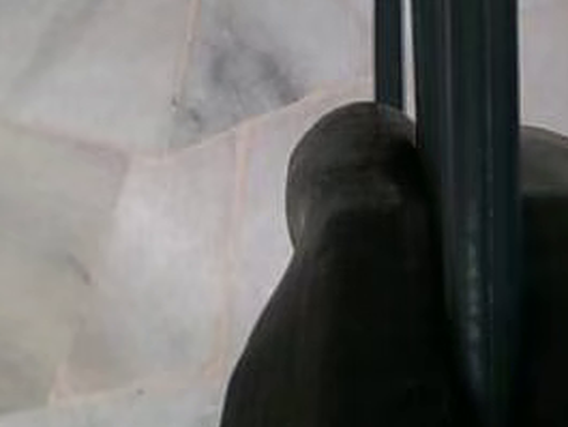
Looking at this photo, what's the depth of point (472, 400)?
6.1 cm
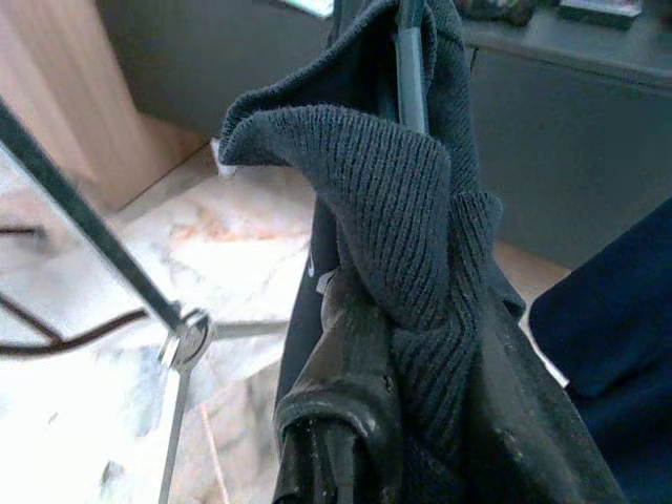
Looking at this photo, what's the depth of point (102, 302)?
92.3 cm
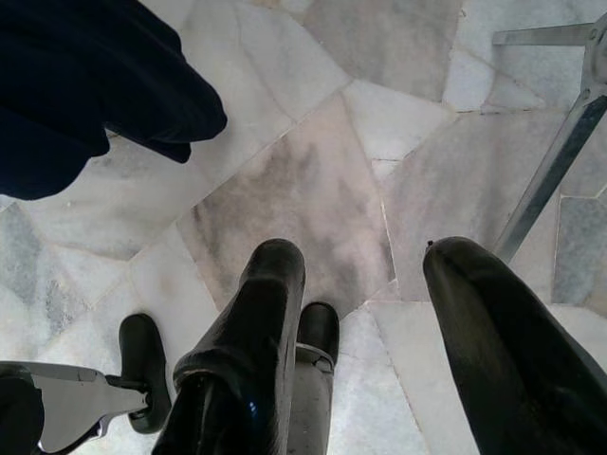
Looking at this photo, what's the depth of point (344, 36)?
68.0 cm
